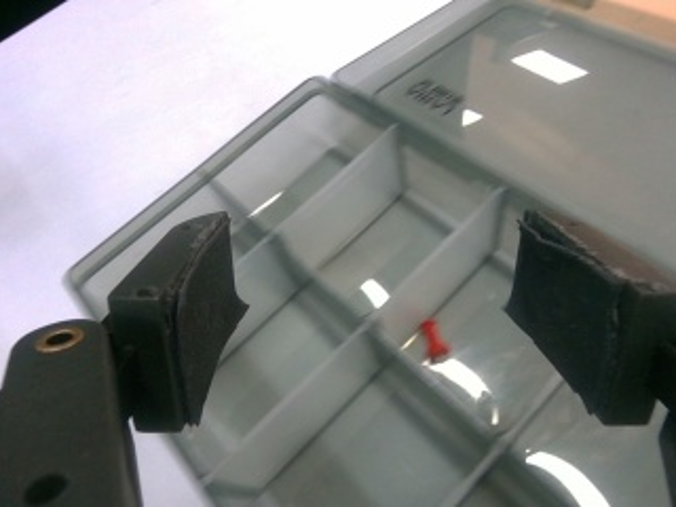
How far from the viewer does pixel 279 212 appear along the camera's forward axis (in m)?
0.217

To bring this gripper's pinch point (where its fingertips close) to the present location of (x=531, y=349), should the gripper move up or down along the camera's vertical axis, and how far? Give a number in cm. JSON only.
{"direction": "down", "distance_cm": 2.8}

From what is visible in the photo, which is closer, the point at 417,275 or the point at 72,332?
the point at 72,332

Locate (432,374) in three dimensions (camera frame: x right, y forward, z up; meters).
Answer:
(0.034, 0.165, -0.044)

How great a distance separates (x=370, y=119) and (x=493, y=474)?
13.7 centimetres

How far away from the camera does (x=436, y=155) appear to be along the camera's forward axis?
16.9cm

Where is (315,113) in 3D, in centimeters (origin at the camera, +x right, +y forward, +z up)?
(-1.2, 24.6, 7.5)

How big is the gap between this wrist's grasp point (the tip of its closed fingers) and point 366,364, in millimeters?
54

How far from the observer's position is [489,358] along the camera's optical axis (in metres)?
0.164

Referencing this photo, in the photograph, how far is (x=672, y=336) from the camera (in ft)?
0.232

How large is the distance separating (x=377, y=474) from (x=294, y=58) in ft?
0.749

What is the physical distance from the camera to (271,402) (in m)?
0.174

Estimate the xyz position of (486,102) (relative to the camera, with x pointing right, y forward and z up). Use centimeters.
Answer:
(7.3, 22.5, 7.5)

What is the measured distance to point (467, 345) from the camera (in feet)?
0.551

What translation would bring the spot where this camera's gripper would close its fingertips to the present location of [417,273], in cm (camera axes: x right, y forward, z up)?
(1.5, 2.9, 0.0)

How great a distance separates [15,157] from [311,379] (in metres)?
0.261

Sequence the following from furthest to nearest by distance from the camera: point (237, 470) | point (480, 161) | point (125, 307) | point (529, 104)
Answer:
1. point (529, 104)
2. point (480, 161)
3. point (237, 470)
4. point (125, 307)

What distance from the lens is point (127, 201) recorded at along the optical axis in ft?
0.796

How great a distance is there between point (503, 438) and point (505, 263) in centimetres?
6.6

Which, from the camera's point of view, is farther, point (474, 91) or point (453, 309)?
point (474, 91)

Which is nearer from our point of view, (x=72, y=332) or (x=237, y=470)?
(x=72, y=332)

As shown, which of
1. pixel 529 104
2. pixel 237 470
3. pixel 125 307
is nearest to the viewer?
pixel 125 307

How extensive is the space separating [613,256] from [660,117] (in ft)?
0.543

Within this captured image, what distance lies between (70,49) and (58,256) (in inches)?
7.35

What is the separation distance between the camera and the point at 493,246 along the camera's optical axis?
17.9 centimetres

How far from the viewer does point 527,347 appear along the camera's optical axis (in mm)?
164

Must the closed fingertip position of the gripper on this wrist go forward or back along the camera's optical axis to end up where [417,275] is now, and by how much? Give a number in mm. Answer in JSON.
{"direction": "forward", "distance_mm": 29}
